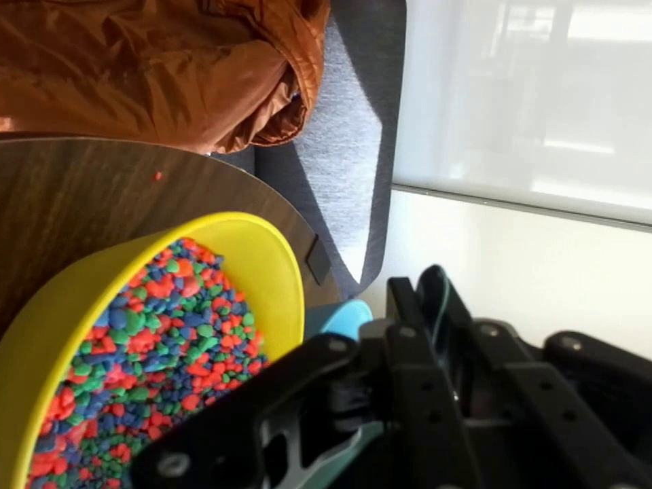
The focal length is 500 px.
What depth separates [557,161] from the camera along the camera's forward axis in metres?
1.736

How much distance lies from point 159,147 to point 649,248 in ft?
6.249

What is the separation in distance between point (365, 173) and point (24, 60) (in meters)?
1.184

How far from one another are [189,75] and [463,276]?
167.0 centimetres

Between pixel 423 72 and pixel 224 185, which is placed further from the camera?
pixel 423 72

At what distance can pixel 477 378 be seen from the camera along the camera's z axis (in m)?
0.119

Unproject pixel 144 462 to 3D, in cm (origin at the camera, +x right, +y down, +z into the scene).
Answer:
(-3.0, 3.6, 8.2)

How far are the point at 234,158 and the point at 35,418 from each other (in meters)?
1.447

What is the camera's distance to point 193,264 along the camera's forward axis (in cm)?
24.3

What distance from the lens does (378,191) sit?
5.820 ft

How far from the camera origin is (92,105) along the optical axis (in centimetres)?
59.7

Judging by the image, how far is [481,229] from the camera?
6.471 ft

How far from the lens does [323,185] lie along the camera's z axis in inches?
65.49

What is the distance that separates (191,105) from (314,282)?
1.109 ft

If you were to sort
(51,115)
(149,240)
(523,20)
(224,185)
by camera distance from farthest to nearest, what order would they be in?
(523,20) → (51,115) → (224,185) → (149,240)

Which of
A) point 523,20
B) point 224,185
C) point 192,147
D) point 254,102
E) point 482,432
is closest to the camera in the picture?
point 482,432

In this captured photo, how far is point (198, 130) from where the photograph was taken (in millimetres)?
656

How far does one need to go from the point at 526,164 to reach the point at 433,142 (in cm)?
34.6

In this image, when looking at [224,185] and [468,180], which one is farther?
[468,180]

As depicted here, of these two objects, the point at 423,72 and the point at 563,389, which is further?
the point at 423,72

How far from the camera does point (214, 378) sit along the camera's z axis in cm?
27.7

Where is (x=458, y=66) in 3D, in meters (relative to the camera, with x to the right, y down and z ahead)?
(0.458, -0.616, 1.724)

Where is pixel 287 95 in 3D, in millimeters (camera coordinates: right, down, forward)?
(-62, -240, 802)
